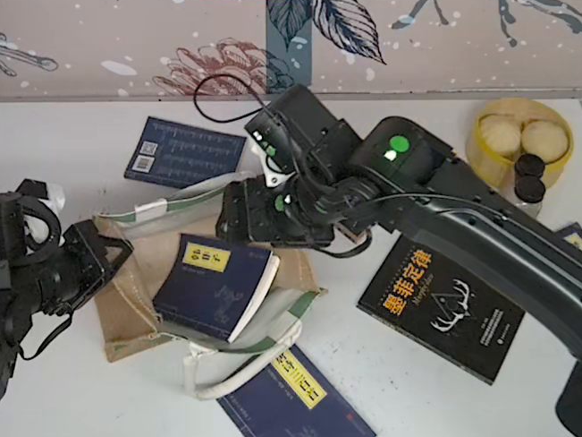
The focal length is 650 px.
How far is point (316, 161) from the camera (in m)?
0.545
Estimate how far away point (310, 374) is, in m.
0.878
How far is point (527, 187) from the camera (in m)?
0.979
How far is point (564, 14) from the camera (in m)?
1.149
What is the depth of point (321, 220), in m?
0.597
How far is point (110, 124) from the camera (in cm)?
122.8
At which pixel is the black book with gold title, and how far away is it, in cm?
(462, 320), 92.2 cm
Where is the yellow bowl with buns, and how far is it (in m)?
(506, 131), 1.093 m
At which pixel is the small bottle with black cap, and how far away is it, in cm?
(529, 189), 97.8 cm
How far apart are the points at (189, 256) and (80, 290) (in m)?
0.281
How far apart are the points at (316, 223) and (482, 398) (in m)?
0.458
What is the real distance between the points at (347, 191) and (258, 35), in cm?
71.6
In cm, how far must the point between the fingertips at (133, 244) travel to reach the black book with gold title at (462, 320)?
47.7
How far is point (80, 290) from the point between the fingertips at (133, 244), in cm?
10.7
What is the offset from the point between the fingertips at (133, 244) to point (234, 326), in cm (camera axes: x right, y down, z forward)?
12.1, 10.8, 3.4
